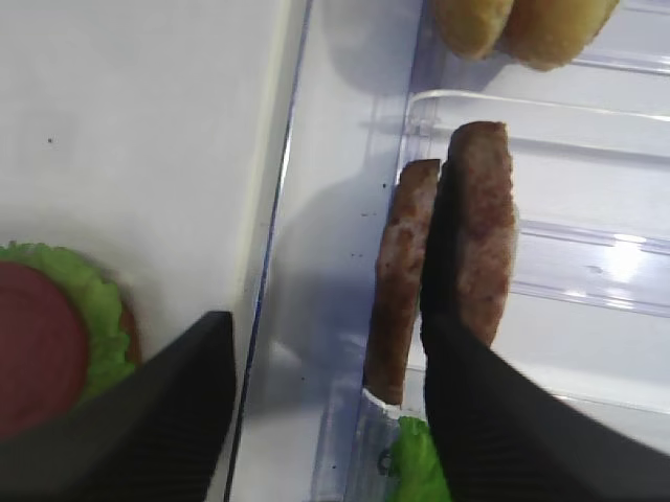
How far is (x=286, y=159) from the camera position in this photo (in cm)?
25.2

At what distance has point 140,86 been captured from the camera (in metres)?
0.258

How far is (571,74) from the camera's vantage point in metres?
0.243

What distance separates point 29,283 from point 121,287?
0.040 metres

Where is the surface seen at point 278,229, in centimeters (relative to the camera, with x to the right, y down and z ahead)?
(-2.9, -0.3, 25.3)

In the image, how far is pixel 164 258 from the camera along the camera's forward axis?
0.254 metres

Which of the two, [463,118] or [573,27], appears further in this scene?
[463,118]

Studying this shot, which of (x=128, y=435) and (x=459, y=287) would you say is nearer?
(x=128, y=435)

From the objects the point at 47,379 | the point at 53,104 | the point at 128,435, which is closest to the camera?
the point at 128,435

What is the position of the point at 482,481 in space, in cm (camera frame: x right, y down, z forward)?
(2.3, 4.0, 8.3)

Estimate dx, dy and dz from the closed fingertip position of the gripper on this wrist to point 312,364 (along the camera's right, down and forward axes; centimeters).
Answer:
(-1.2, 3.8, 12.9)

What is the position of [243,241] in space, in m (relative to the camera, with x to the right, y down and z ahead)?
(-0.047, 0.003, 0.252)

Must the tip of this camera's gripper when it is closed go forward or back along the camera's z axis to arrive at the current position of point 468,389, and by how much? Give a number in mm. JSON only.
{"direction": "back", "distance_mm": 32}

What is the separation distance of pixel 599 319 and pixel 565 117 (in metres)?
0.096

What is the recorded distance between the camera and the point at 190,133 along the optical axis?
0.255 meters

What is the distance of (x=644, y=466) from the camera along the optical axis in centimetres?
6.0

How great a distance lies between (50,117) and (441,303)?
21.9 cm

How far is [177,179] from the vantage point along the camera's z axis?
0.255m

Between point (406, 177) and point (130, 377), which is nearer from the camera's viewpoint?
point (130, 377)

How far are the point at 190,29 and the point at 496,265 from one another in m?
0.198

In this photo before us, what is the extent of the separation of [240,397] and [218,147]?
0.124 metres

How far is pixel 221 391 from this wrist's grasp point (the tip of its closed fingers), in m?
0.029

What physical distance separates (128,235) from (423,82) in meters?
0.164

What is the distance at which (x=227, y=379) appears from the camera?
0.373ft

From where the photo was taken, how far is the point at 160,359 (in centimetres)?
9.3

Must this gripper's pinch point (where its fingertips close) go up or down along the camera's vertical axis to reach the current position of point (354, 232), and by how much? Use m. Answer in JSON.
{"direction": "up", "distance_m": 0.026}

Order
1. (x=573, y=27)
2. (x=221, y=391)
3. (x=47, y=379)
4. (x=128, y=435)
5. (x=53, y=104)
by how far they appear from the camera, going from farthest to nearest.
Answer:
(x=53, y=104) → (x=47, y=379) → (x=573, y=27) → (x=221, y=391) → (x=128, y=435)
